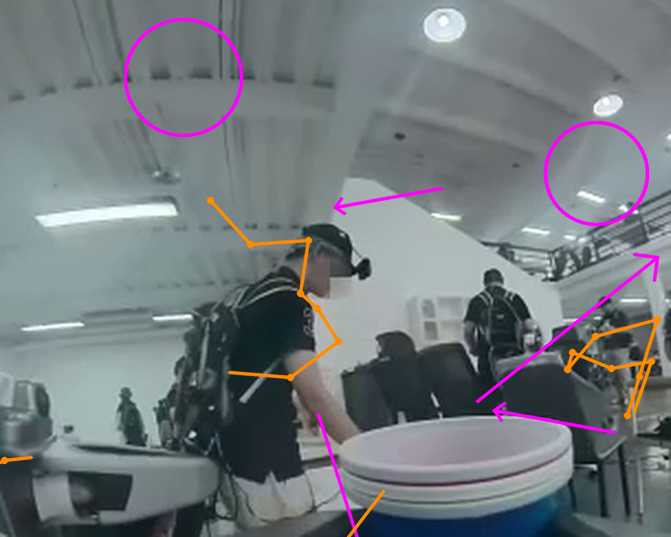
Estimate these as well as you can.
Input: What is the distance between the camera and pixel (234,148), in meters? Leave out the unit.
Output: 2.65
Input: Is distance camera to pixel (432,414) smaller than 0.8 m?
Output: no
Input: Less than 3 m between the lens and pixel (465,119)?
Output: no
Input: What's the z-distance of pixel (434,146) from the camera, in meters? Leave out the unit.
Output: 7.03
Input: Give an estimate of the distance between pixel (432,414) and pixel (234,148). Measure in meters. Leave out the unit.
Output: 2.36
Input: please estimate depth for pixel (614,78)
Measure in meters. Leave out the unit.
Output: 4.52
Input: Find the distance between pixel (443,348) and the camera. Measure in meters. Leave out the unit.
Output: 1.48
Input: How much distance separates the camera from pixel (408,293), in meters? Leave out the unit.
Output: 4.03
